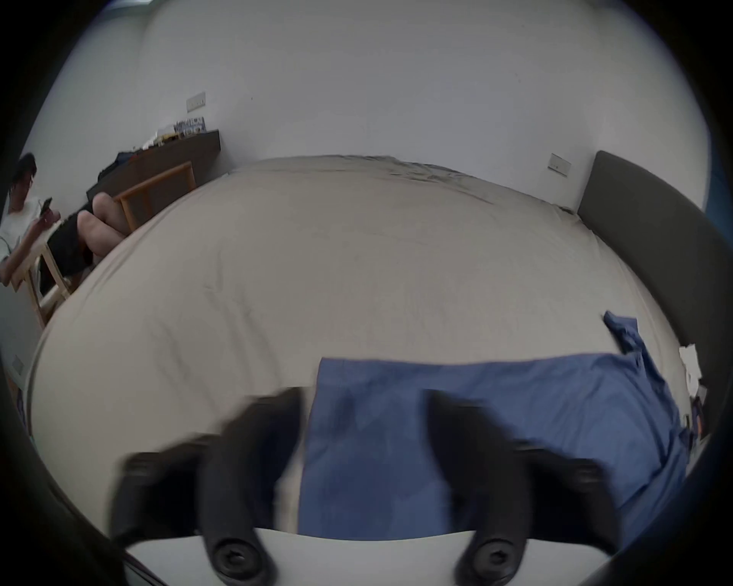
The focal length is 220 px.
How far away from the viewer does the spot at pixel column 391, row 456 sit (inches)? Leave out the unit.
4.9

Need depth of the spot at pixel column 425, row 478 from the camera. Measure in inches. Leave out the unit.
4.4

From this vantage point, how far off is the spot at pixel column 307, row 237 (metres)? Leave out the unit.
0.332

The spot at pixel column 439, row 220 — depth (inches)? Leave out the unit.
16.6

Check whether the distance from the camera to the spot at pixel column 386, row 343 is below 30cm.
yep

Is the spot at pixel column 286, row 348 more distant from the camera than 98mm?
yep

